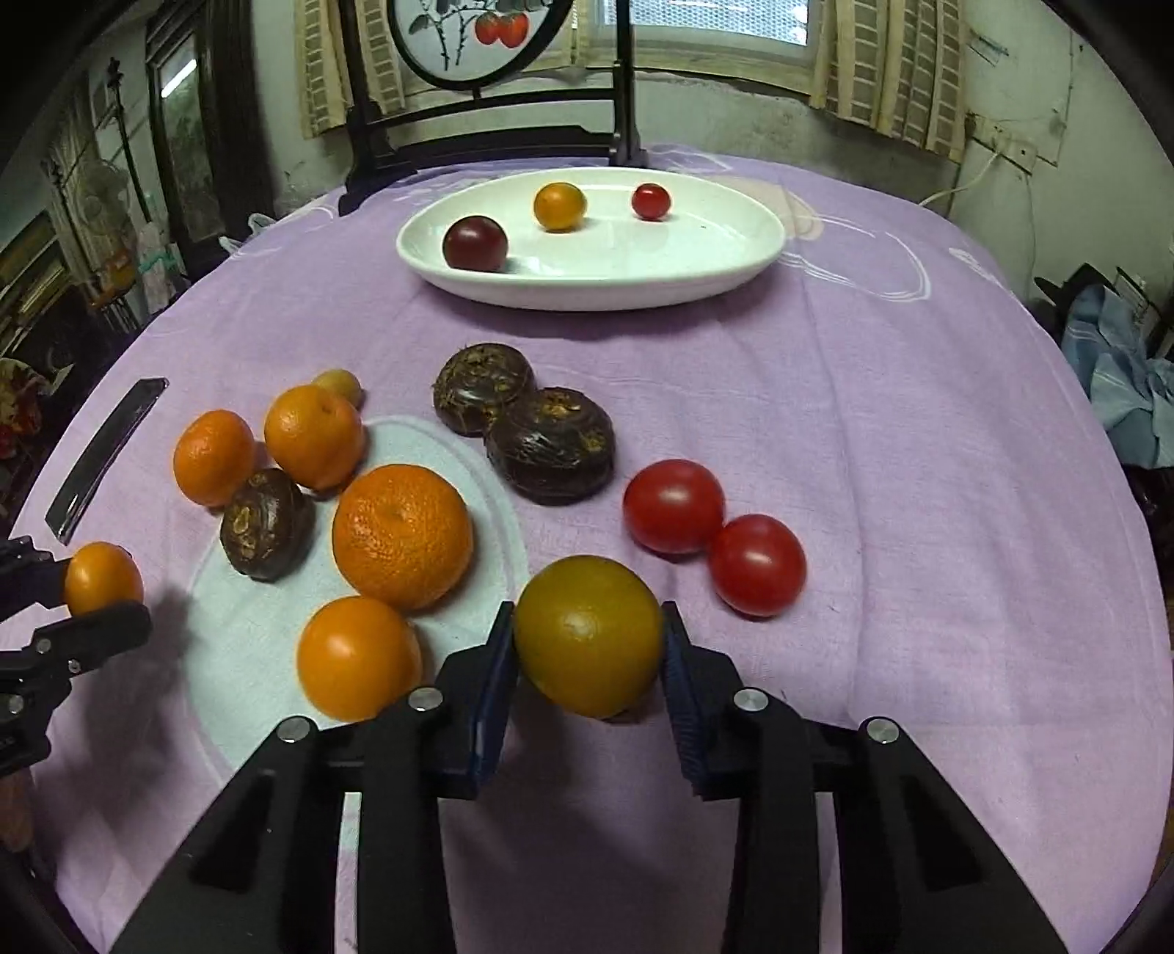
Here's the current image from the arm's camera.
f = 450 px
[request] With x increasing to the right across the image, is the x-coordinate of the small orange located at <401, 534> greater than that of the cherry tomato located at <674, 505>? Answer in JSON.
[reply] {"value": "no"}
[request] Pushing the small orange located at <401, 534> from its right side in the image, would it travel toward the edge or the middle of the photo? Answer in JSON.
[reply] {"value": "the edge"}
